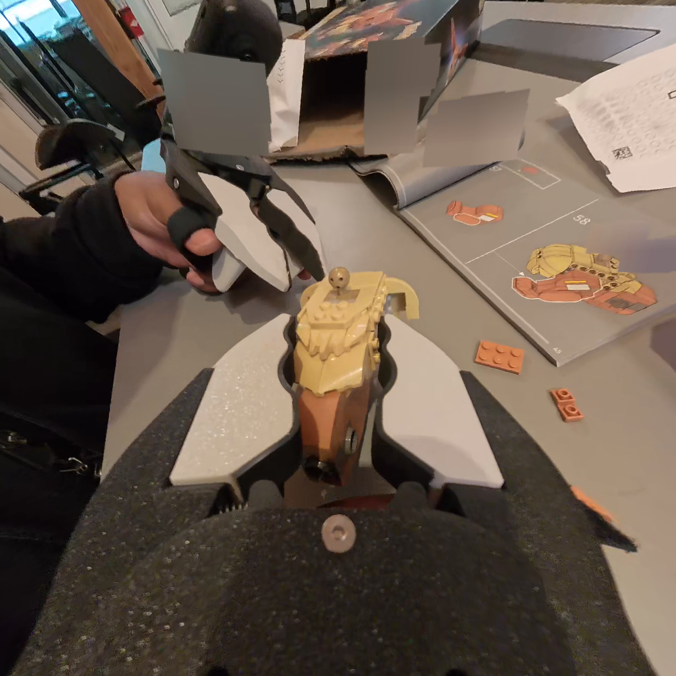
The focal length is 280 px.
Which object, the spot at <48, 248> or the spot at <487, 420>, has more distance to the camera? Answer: the spot at <48, 248>
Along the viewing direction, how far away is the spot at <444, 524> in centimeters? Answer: 5.1 centimetres
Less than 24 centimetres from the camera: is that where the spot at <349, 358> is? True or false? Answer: true
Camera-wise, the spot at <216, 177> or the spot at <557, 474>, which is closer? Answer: the spot at <557, 474>
